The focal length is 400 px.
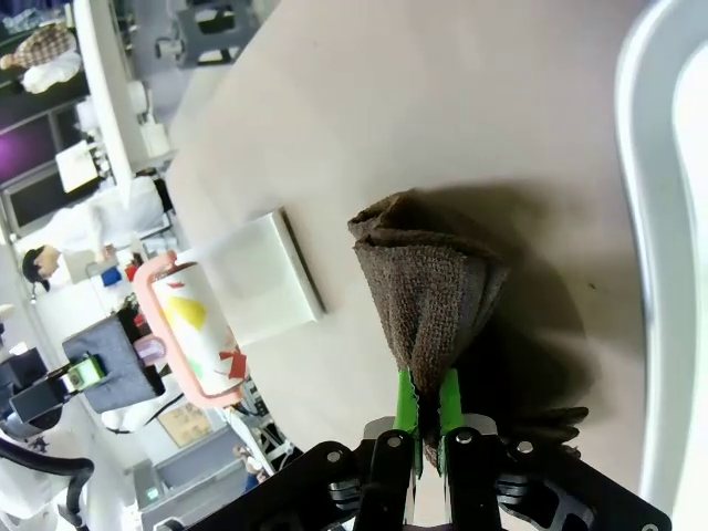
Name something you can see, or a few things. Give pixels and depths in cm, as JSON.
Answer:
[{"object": "cloth", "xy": [431, 292], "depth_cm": 12.9}]

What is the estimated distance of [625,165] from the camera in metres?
0.10

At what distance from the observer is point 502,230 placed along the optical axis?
175 millimetres

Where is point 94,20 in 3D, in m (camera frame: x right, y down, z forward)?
(-1.072, -1.087, 1.208)

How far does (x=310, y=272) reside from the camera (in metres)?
0.36

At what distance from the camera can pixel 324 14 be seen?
20.2cm

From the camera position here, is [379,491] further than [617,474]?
No

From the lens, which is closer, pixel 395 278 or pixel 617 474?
pixel 395 278

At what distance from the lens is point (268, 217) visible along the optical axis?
0.34 m

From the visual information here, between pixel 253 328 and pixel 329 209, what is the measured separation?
141 millimetres

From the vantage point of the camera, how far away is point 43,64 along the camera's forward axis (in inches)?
119.23

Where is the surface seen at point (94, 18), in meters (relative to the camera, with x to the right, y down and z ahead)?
(-1.077, -1.101, 1.208)

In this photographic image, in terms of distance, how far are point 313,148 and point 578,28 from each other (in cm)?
19.6

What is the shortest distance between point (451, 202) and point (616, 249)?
0.09 m

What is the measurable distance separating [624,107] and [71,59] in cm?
503.6

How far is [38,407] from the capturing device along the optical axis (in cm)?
27.3

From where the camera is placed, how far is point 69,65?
324.9 cm

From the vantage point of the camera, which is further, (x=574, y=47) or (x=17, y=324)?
(x=17, y=324)
